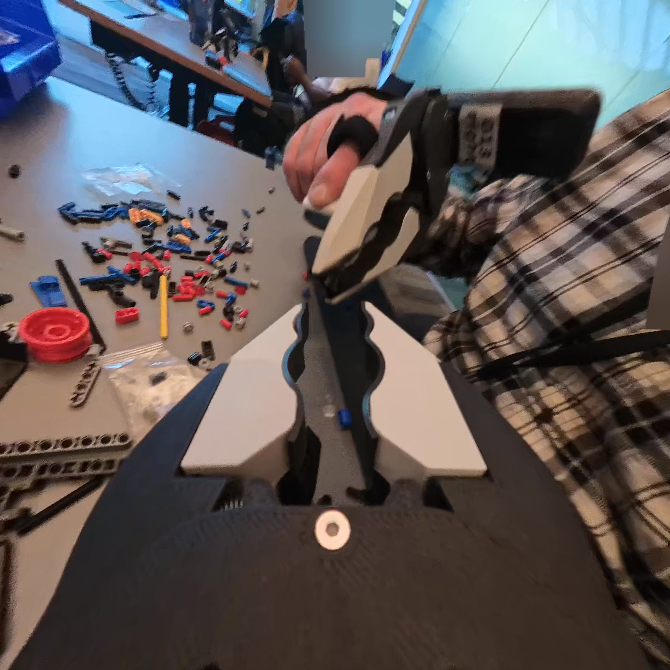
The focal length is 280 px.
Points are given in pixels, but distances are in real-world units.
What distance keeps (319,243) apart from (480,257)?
217 mm

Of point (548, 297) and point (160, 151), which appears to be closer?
point (548, 297)

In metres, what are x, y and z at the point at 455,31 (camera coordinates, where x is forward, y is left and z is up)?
(3.027, -1.302, 3.263)

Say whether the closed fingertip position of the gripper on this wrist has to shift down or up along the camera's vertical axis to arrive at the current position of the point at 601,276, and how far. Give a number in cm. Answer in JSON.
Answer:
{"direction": "up", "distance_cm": 3.1}

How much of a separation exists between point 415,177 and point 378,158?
56mm

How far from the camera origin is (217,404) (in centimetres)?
7.8

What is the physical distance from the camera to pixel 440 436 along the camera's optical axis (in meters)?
0.070

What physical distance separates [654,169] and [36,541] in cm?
47.2

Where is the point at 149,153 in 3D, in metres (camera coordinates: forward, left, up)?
(0.396, 0.261, 0.256)

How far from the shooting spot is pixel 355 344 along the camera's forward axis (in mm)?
275

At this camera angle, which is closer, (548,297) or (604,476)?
(604,476)

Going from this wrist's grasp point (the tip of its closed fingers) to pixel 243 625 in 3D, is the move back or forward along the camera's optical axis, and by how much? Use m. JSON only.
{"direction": "back", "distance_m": 0.112}

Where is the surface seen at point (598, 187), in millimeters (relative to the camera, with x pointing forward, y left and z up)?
(259, -243, 135)

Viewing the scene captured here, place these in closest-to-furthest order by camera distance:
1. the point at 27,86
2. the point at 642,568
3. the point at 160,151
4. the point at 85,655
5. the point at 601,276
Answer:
the point at 85,655 < the point at 642,568 < the point at 601,276 < the point at 27,86 < the point at 160,151

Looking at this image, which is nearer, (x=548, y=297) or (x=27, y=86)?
(x=548, y=297)

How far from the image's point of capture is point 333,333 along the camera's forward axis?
0.927ft

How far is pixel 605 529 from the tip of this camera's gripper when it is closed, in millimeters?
232

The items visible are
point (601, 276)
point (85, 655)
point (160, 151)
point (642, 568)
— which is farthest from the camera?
point (160, 151)

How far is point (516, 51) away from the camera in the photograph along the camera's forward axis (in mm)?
2774

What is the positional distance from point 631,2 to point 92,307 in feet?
14.032

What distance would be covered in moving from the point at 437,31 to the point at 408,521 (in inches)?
186.00

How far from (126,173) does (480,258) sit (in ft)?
1.437

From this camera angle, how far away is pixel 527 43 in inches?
107.07

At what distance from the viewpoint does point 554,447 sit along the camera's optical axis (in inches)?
8.31

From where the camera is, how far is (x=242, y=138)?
1.586m

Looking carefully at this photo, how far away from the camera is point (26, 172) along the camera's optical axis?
273 mm

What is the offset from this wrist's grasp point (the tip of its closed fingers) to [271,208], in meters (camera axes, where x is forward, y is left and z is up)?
(0.285, 0.099, 0.181)
